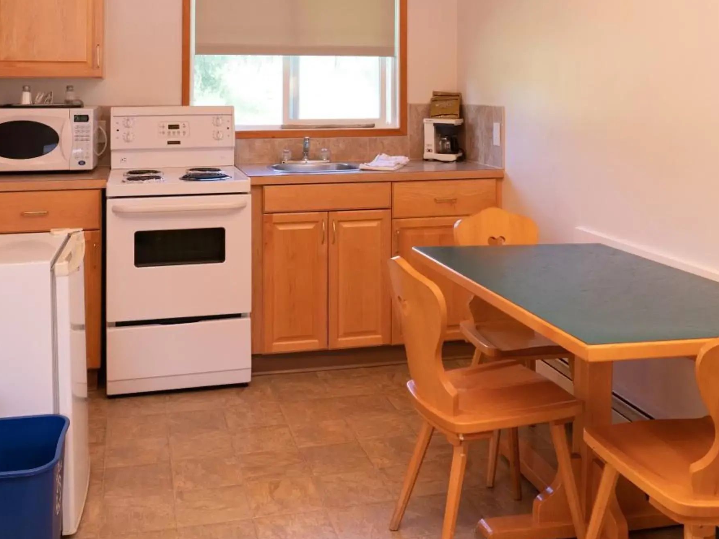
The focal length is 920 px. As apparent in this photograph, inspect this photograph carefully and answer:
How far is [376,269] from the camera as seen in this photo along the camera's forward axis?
4223mm

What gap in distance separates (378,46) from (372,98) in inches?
10.6

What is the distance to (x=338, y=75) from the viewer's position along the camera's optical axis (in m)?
4.79

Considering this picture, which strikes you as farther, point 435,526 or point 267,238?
point 267,238

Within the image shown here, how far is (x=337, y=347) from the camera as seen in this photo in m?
4.24

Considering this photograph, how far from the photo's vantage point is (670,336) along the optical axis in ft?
6.54

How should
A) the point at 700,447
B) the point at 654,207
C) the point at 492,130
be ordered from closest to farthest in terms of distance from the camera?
the point at 700,447 < the point at 654,207 < the point at 492,130

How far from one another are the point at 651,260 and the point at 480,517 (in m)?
0.98

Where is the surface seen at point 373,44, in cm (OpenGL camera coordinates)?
(7, 116, -478)

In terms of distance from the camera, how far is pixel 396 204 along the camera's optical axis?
4.20 m

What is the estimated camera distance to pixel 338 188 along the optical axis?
162 inches

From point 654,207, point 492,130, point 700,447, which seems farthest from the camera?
point 492,130

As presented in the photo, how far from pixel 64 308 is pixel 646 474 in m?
1.60

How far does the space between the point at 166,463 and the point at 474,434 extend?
130 cm

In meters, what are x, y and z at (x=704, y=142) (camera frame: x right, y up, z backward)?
(1.02, 0.37, -2.72)

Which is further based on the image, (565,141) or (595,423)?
(565,141)

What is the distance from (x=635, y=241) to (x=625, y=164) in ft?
0.88

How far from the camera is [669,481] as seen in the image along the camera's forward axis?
1.97 meters

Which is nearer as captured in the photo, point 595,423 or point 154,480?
point 595,423

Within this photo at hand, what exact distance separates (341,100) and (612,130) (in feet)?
6.22

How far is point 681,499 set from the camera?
1.90 meters

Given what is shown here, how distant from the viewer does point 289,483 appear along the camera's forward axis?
305 cm

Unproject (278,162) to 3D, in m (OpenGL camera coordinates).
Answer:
(-0.40, 0.54, -4.63)
